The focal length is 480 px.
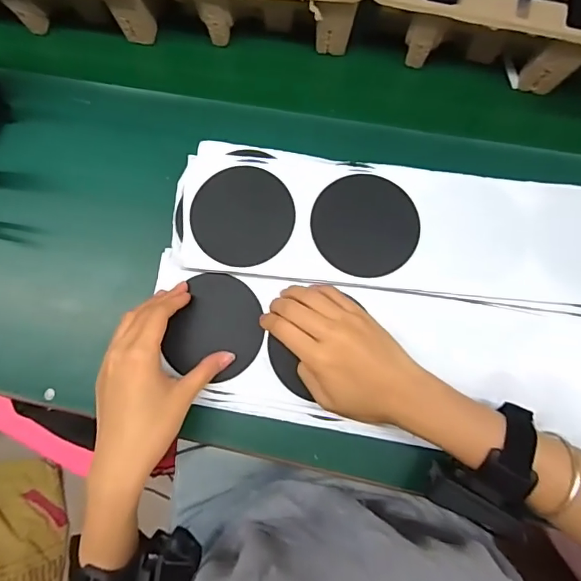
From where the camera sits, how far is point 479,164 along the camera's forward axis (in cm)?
53.8

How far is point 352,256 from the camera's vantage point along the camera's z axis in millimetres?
429

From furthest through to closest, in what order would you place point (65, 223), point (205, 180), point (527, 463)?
point (65, 223), point (205, 180), point (527, 463)

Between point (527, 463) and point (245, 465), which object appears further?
point (245, 465)

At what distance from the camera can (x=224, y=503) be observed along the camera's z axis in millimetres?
569

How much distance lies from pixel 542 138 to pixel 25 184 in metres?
0.616

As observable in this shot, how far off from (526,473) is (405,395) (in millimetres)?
94

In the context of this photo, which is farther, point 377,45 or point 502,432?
point 377,45

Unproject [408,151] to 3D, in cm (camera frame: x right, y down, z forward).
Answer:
(13.4, -16.2, 54.3)

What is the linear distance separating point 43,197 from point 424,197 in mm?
411

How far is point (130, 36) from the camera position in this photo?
1.688 feet

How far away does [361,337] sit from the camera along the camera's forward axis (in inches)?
15.44

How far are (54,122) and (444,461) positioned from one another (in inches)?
20.24

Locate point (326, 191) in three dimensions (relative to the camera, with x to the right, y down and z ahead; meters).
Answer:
(0.033, -0.092, 0.435)

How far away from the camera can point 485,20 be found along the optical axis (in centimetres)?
42.6

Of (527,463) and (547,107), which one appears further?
(547,107)

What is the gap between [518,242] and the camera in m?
0.456

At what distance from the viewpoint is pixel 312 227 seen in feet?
1.417

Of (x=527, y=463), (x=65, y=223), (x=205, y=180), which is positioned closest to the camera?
(x=527, y=463)

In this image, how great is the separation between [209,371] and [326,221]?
16.5 centimetres

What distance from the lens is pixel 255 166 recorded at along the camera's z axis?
43.9 centimetres

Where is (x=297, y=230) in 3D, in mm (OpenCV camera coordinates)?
(5, -56, 432)

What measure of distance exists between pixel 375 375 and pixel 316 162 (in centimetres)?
19.7
